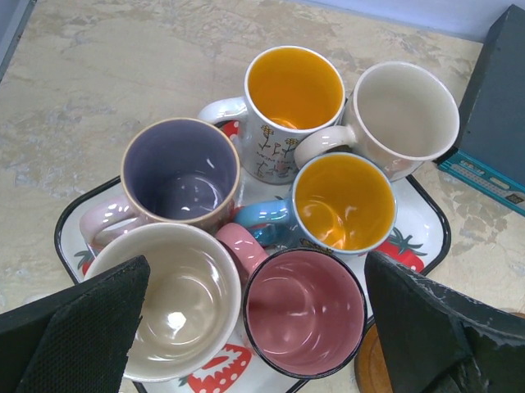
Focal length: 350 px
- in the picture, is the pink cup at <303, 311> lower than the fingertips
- Yes.
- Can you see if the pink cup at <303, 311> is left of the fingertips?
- no
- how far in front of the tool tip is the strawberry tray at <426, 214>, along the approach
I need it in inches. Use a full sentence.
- Depth-wise, along the approach, the strawberry tray at <426, 214> lies in front of the fingers by 7.0in.
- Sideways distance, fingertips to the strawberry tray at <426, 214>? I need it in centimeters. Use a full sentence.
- The left/right displacement of the strawberry tray at <426, 214> relative to the tool tip is 18.0cm to the right.
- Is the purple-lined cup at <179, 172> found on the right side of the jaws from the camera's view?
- no
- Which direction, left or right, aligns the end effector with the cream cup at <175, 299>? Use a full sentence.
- To grasp the cream cup at <175, 299>, the jaws have to slide left.
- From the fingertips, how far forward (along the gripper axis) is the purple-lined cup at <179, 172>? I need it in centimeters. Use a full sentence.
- The remaining forward travel before the fingers are even with the purple-lined cup at <179, 172> is 17.0cm.
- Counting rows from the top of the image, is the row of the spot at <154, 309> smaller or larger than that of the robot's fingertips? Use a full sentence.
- The row number is larger for the spot at <154, 309>.
